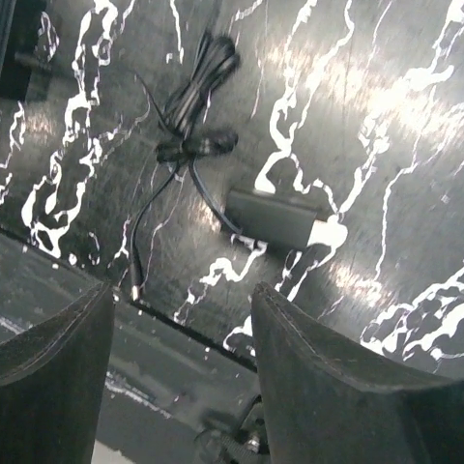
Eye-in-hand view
Input: How far apart are the jaw tips and the black adapter near column 281, row 221? [centimeters]
Output: 13.3
